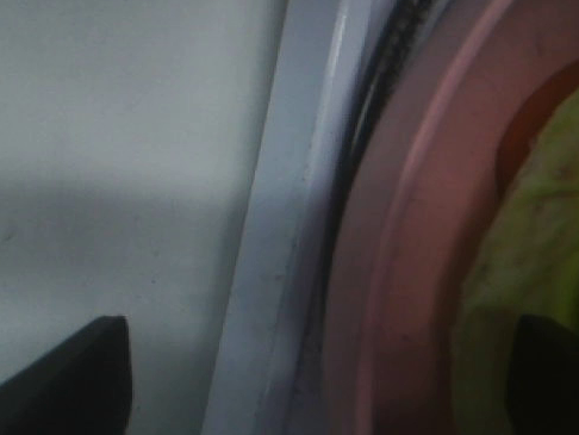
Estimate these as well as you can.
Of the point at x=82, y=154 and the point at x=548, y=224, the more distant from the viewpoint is the point at x=82, y=154.
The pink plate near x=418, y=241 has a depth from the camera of 0.130 m.
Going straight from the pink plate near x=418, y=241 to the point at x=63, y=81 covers 0.099 m.
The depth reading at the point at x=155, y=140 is 0.170 m.
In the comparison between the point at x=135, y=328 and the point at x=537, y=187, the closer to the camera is the point at x=537, y=187.
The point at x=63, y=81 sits 0.157 m from the camera.
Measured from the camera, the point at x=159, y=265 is 0.176 m away.
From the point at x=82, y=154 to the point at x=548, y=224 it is 0.118 m.
